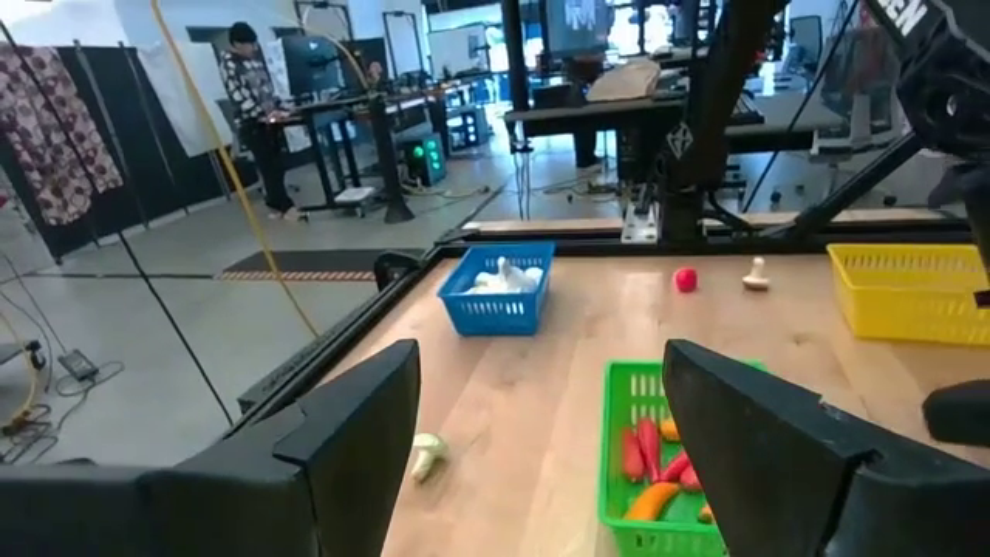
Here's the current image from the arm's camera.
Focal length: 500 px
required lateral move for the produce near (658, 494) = Right.
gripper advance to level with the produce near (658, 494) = 0.159 m.
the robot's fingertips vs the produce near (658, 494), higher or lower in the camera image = Higher.
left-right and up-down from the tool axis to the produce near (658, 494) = 0.092 m to the right / 0.181 m down.
